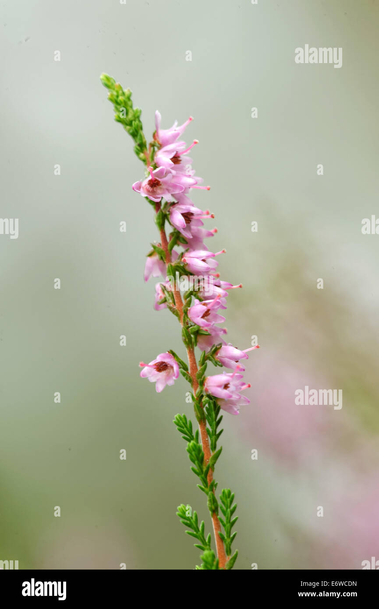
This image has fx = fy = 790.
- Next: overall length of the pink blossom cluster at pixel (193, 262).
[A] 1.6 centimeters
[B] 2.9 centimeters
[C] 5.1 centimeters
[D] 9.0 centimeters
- B
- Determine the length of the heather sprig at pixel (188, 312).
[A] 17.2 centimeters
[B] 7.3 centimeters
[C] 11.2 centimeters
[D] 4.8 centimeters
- D
